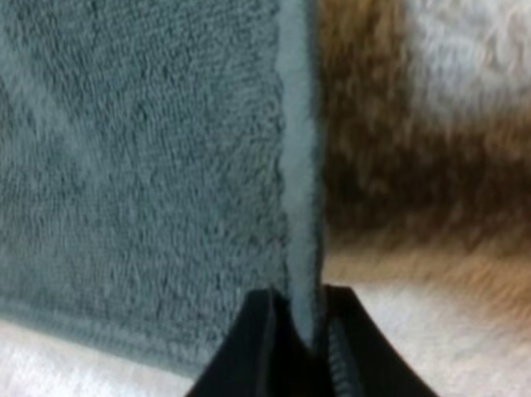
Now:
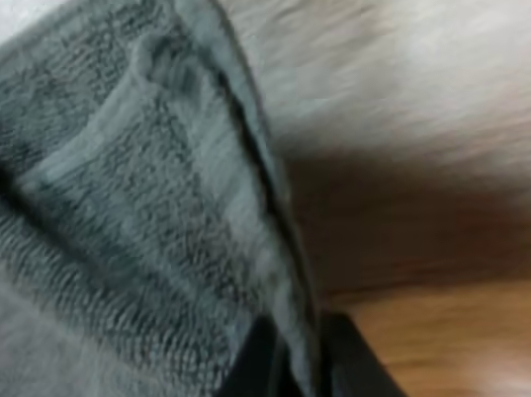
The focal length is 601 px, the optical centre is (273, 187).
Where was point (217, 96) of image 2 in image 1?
out of view
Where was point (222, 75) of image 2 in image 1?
out of view
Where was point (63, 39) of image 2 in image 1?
out of view
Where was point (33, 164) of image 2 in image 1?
out of view
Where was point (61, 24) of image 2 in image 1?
out of view
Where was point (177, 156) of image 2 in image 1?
out of view
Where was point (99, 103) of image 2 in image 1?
out of view
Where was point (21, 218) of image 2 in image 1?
out of view
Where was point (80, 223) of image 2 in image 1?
out of view
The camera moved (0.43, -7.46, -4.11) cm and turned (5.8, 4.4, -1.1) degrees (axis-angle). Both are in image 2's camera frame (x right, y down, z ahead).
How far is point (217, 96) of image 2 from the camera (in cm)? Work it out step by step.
In image 1: out of view, so can't triangulate
Depth ≈ 14.0 cm
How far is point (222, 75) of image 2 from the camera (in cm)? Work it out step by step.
In image 1: out of view, so can't triangulate
Depth ≈ 13.8 cm
